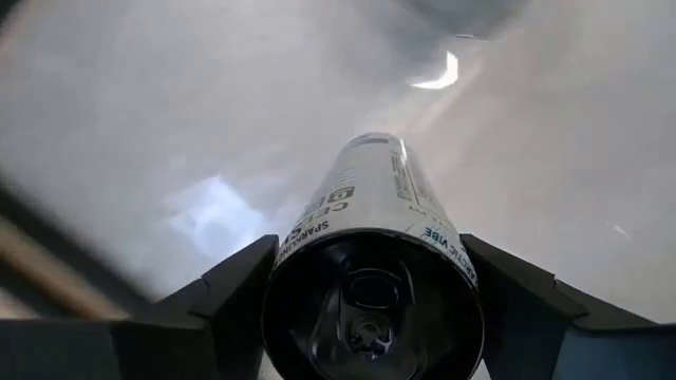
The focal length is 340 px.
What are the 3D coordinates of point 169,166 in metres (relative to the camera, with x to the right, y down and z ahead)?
(-0.155, -0.024, 0.309)

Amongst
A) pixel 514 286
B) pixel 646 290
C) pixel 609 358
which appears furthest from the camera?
pixel 646 290

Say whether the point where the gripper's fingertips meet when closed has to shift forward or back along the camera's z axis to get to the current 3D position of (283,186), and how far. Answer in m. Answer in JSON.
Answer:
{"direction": "forward", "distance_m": 0.206}

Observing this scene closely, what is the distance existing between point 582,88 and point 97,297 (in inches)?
19.27

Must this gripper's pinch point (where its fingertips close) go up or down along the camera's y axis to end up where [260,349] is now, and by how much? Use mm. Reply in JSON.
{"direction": "down", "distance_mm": 21}

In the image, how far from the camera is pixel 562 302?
2.53 inches

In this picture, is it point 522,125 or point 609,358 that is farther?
point 522,125

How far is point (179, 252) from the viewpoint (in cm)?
31.9

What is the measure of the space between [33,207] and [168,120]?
0.148 meters

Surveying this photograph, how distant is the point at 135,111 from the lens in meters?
0.301

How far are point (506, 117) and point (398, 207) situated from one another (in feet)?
0.912

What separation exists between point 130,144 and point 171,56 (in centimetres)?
8.6

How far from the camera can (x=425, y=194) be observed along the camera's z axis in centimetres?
11.1

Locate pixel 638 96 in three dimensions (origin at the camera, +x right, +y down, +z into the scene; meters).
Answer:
(0.282, -0.091, 0.319)

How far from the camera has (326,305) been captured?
80 millimetres

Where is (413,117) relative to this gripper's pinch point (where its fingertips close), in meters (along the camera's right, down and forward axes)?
(0.057, -0.088, 0.204)

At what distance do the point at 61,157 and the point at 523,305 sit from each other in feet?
1.227

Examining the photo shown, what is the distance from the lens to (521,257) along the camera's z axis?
1.100 feet

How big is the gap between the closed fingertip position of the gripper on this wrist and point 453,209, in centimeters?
23.8

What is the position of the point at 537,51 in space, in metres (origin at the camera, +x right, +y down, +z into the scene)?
(0.180, -0.130, 0.310)

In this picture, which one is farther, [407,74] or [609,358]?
[407,74]

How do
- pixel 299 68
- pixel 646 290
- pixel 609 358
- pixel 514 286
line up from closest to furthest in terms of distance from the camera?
pixel 609 358 < pixel 514 286 < pixel 299 68 < pixel 646 290

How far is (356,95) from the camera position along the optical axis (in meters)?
0.309

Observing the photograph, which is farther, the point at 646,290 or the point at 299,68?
the point at 646,290

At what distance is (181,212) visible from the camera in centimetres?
31.4

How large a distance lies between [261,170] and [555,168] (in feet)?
0.913

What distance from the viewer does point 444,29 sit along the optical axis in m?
0.304
